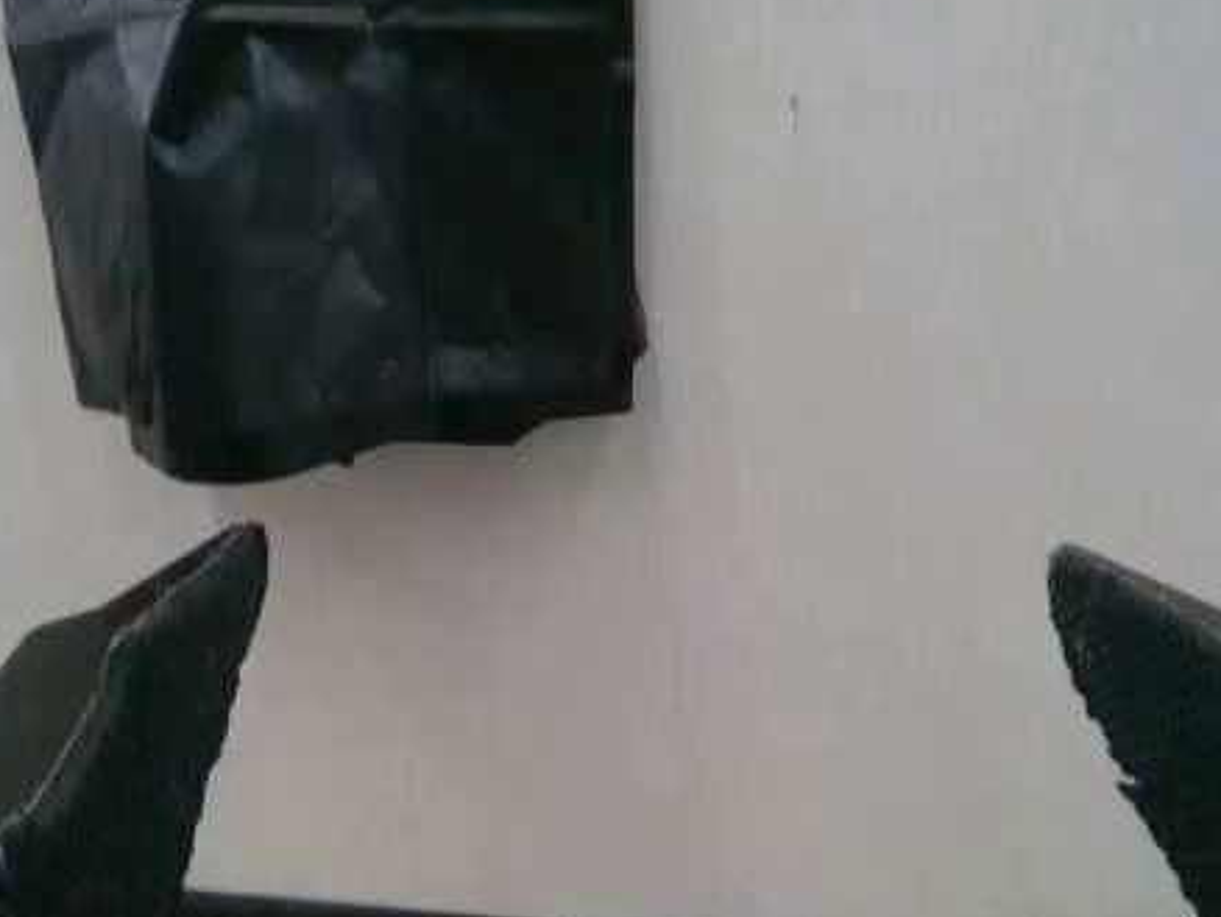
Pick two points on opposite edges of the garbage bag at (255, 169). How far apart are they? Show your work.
Physical size ≈ 26.8 cm
Opposite edges: (39, 175), (632, 161)
Apparent size = √((632 − 39)² + (175 − 161)²) = 593 px
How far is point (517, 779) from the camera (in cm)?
58.2
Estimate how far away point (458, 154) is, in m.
0.393
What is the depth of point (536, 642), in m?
0.539
